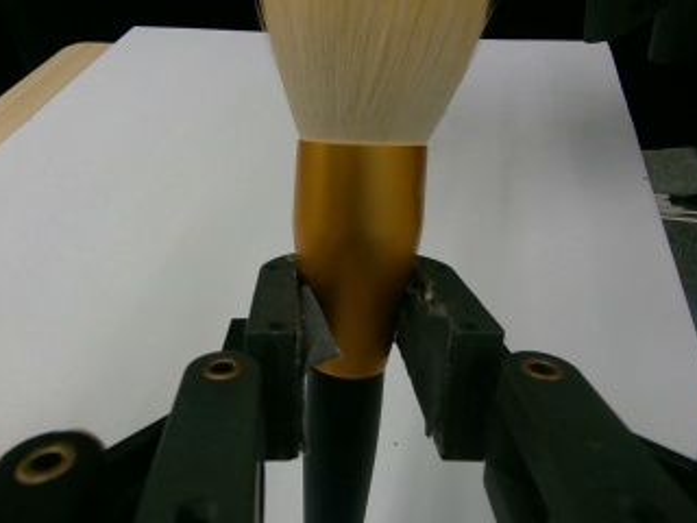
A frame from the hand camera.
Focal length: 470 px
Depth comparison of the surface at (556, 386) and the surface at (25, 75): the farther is the surface at (25, 75).
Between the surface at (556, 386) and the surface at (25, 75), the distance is 1.55 m.
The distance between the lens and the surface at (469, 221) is 0.31 m.
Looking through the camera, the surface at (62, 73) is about 0.50 m away.
